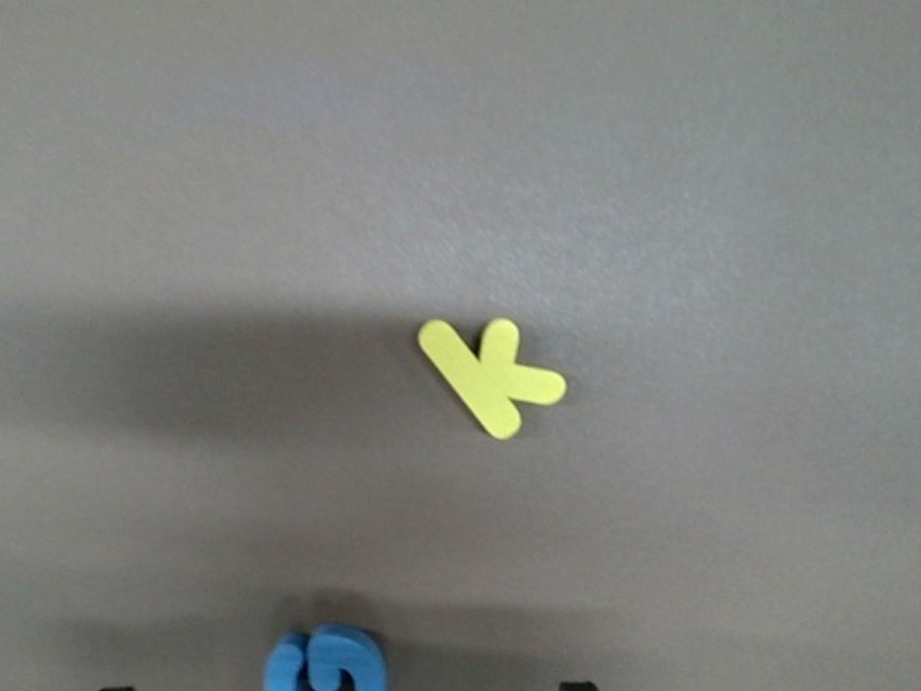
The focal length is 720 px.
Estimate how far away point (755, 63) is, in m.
0.163
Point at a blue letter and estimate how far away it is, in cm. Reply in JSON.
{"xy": [325, 684], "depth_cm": 18.5}
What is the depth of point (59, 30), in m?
0.167
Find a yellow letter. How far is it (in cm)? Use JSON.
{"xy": [491, 370], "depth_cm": 17.2}
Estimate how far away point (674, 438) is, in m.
0.178
